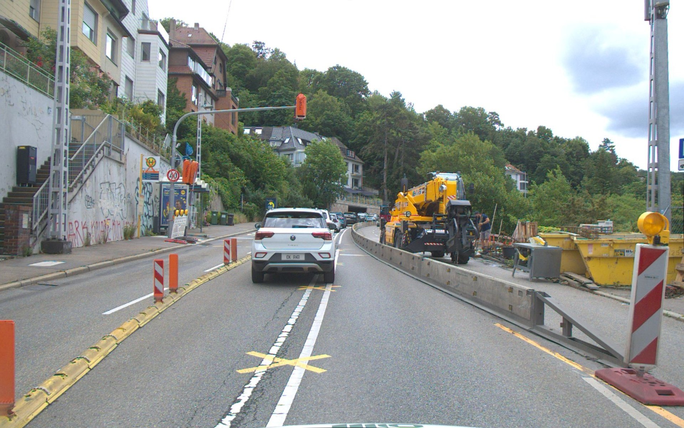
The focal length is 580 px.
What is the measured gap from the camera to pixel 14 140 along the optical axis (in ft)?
59.8

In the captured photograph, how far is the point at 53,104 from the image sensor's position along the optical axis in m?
20.9

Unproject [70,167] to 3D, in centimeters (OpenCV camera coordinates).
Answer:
(-847, -126, 1758)

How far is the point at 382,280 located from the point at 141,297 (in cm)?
527

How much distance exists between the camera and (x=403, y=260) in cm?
1586

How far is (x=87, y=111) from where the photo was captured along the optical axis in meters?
24.4

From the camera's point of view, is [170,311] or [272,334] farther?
[170,311]

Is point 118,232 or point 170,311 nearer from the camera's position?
point 170,311

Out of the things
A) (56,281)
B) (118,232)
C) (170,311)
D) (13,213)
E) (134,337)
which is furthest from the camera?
(118,232)

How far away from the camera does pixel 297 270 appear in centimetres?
1141

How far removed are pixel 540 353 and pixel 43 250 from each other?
15.2 metres

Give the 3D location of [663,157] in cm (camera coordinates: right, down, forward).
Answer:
(880, -141, 1599)

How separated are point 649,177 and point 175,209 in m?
21.2

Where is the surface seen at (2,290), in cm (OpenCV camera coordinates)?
(-653, 143, 1089)

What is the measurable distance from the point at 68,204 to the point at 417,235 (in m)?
10.8

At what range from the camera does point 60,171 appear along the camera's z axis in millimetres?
17286

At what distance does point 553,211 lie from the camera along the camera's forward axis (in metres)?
45.7

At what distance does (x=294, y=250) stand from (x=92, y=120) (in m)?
16.9

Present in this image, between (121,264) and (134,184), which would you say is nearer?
(121,264)

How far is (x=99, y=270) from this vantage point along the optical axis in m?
14.8

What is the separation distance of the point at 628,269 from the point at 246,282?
852 cm

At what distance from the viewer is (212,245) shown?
2489cm

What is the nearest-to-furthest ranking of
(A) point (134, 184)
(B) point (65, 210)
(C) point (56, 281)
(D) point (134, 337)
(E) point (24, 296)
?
(D) point (134, 337) < (E) point (24, 296) < (C) point (56, 281) < (B) point (65, 210) < (A) point (134, 184)
